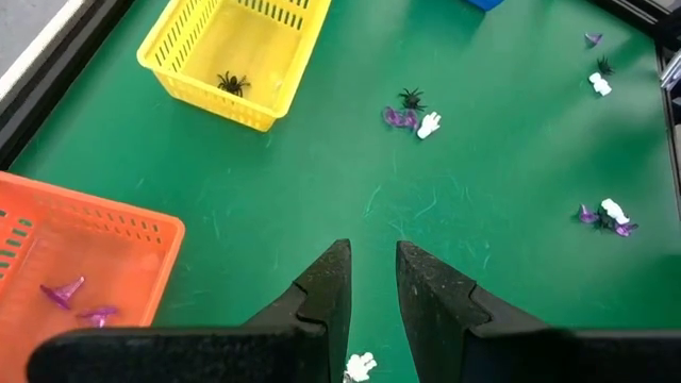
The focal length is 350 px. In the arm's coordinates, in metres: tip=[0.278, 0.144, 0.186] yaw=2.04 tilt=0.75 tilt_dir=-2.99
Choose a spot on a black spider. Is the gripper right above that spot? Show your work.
Black spider: pixel (228, 80)
Going straight down, the gripper lands at: (290, 298)
Offset right in the picture ≈ -0.071 m
Offset up in the picture ≈ 0.192 m
Picture right, in the arm's axes = (cos(yaw), sin(yaw)) = (cos(2.04), sin(2.04)) = (-0.452, 0.892)
Picture up, in the arm's axes = (-sin(yaw), cos(yaw)) = (-0.892, -0.452)
Move = offset right * picture right + offset up * picture up = -0.071 * (-0.452, 0.892) + 0.192 * (-0.892, -0.452) = (-0.139, -0.150) m
New position = tip + move = (0.278, 0.144) + (-0.139, -0.150) = (0.139, -0.006) m
Distance to move = sqrt((-0.139)^2 + (-0.150)^2) = 0.205 m
Lined up (within 0.02 m)? 0.205 >= 0.02, so no
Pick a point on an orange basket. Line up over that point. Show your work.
Orange basket: pixel (75, 234)
Going straight down, the gripper lands at: (290, 298)
Offset right in the picture ≈ -0.159 m
Offset up in the picture ≈ 0.039 m
Picture right, in the arm's axes = (cos(yaw), sin(yaw)) = (cos(2.04), sin(2.04)) = (-0.452, 0.892)
Picture up, in the arm's axes = (-sin(yaw), cos(yaw)) = (-0.892, -0.452)
Move = offset right * picture right + offset up * picture up = -0.159 * (-0.452, 0.892) + 0.039 * (-0.892, -0.452) = (0.037, -0.159) m
New position = tip + move = (0.278, 0.144) + (0.037, -0.159) = (0.315, -0.015) m
Distance to move = sqrt(0.037^2 + (-0.159)^2) = 0.163 m
Lined up to begin with (within 0.02 m)? 0.163 >= 0.02, so no
